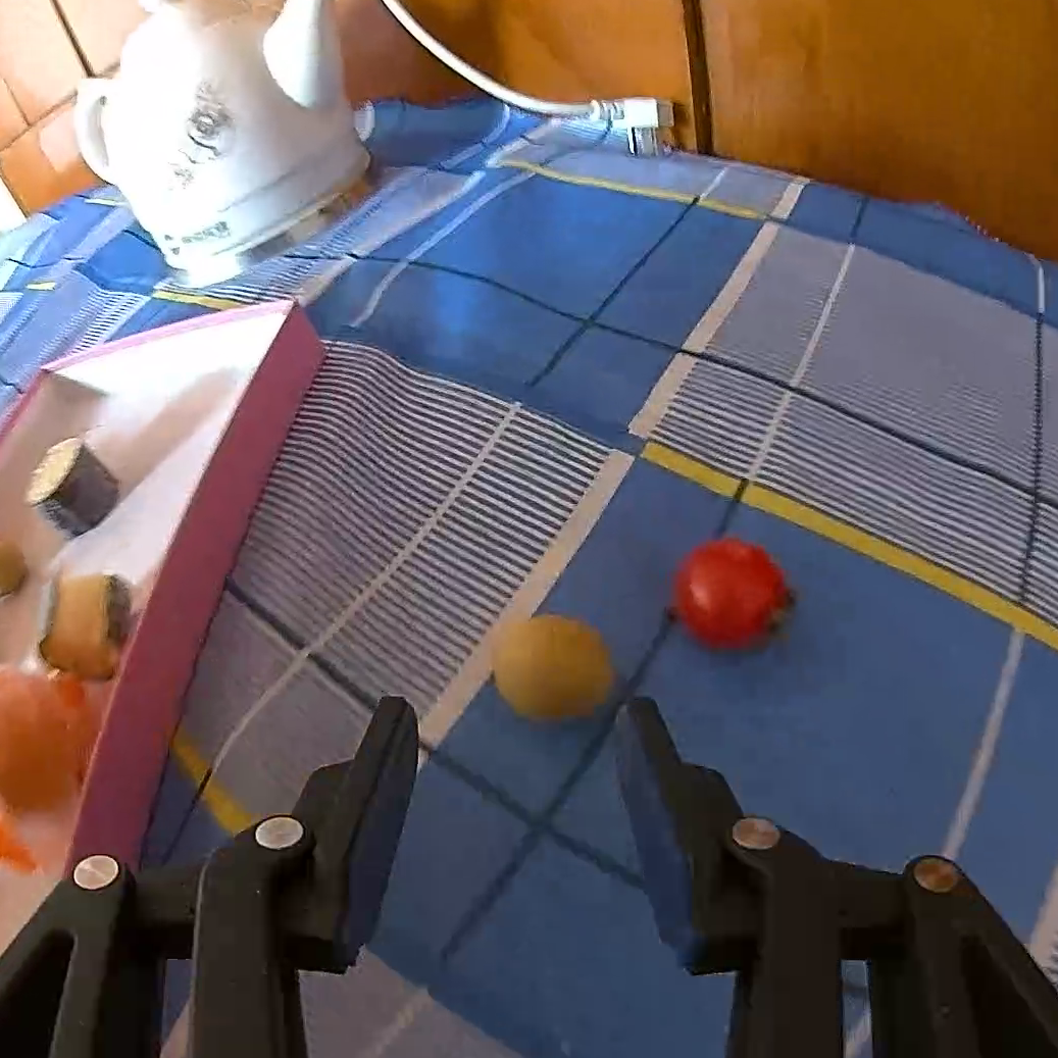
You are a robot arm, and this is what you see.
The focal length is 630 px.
Putting the red tomato near 728,592 and the white kettle in a lunchbox without changing their sideways order in the image, on which side does the white kettle end up: left or right?
A) left
B) right
A

Trimming the picture from its left side, which would disappear sooner: the white kettle or the red tomato near 728,592?
A) the white kettle
B) the red tomato
A

After rotating the image 180 degrees, would the white kettle be shown higher than the yellow fruit near 552,666?
A) no
B) yes
A

If a horizontal line swept down the image from its top edge, which would it touch first, the yellow fruit near 552,666 or the white kettle?
A) the yellow fruit
B) the white kettle
B

